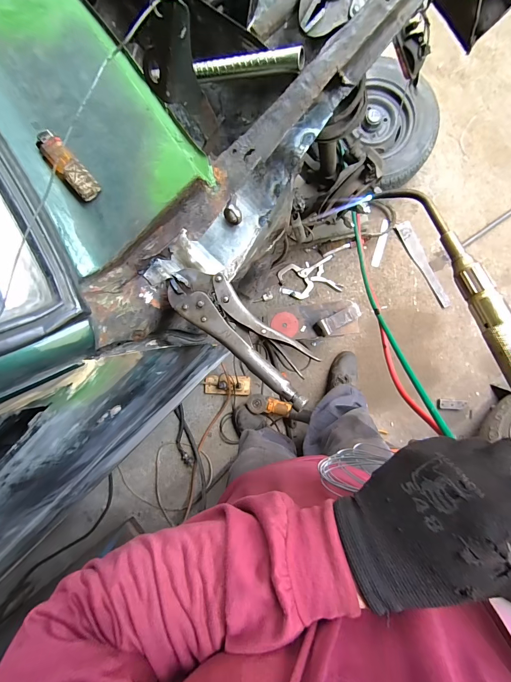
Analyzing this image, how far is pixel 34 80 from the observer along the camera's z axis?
32.8 centimetres

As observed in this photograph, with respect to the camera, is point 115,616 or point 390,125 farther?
point 390,125

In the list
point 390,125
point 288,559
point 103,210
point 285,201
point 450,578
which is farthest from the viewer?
point 390,125

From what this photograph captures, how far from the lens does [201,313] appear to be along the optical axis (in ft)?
1.130

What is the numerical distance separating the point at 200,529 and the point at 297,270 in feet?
4.011

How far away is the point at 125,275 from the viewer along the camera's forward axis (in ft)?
1.174

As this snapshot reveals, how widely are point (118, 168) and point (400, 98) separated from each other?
54.68 inches

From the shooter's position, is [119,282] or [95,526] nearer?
[119,282]

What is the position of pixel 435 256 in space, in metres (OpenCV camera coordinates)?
(0.785, -0.370, 1.348)

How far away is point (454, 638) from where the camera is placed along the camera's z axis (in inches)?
9.22

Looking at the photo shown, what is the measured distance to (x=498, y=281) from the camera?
1.381 metres

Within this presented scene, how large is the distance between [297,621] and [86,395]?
0.990 feet

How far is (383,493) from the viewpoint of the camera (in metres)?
0.221

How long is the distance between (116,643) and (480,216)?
172.5cm

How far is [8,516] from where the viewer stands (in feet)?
1.359

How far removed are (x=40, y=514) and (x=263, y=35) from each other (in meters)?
0.757

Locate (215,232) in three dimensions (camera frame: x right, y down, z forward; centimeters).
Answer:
(-6.1, -16.8, 47.6)

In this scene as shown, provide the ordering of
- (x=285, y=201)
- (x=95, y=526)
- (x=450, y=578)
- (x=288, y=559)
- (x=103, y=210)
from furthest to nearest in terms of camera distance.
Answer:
(x=95, y=526)
(x=285, y=201)
(x=103, y=210)
(x=288, y=559)
(x=450, y=578)

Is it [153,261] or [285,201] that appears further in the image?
[285,201]

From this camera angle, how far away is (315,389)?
137.6cm

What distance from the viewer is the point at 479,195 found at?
1.333 meters

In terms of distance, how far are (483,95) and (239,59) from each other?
159.8 cm

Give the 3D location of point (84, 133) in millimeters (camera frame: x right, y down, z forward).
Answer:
(-183, -222, 330)
